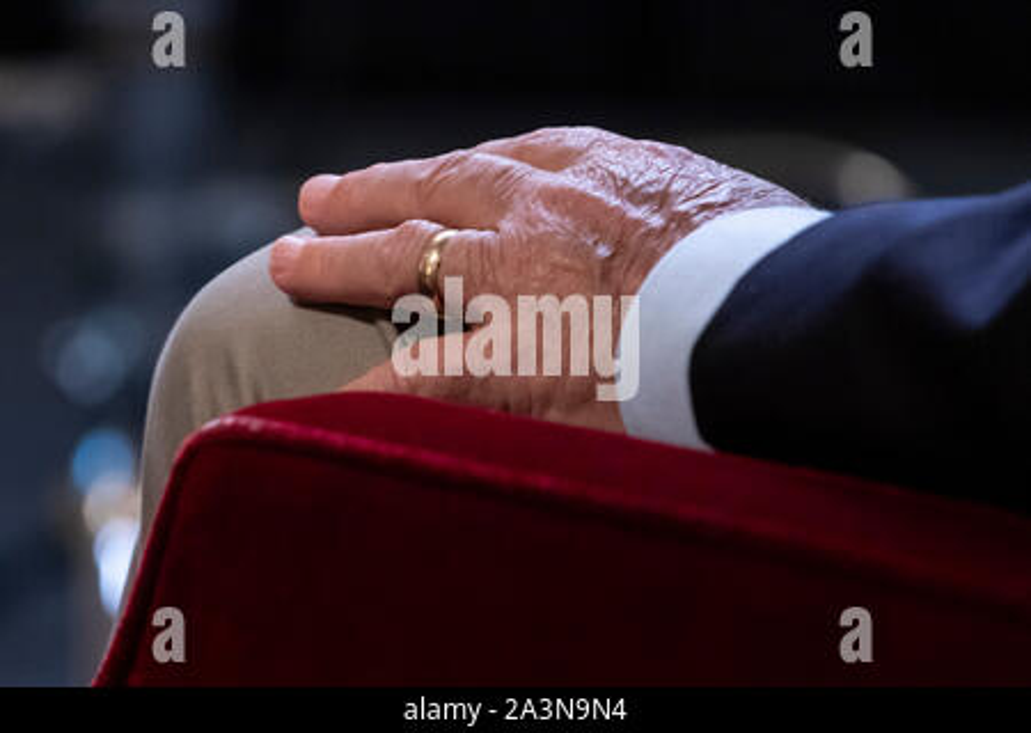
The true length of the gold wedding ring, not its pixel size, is 2.4 centimeters.
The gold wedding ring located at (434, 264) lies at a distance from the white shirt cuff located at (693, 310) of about 11.3 centimeters.
